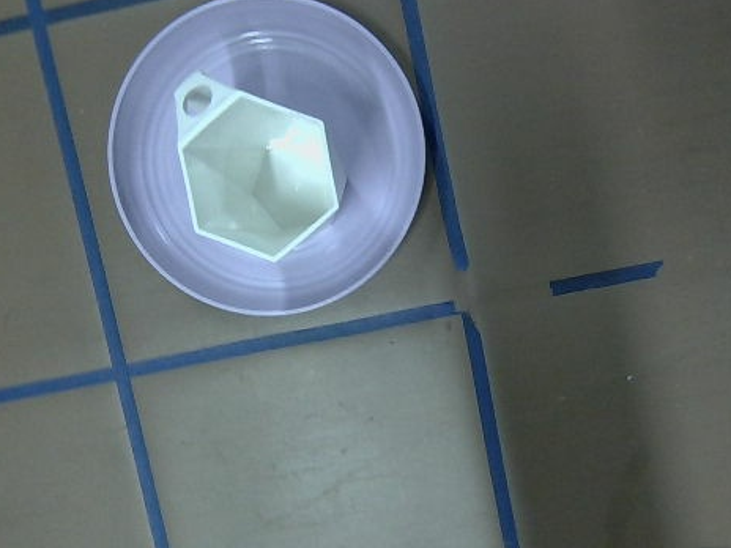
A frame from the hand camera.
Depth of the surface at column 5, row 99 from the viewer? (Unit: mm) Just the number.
500
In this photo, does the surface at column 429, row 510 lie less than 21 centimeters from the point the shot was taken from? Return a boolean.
False
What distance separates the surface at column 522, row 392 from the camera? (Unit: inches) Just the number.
18.9
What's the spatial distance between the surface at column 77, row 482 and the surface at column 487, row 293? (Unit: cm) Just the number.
31.1
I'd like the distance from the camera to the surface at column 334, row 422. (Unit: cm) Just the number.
49.5
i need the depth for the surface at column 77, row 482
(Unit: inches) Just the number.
20.3
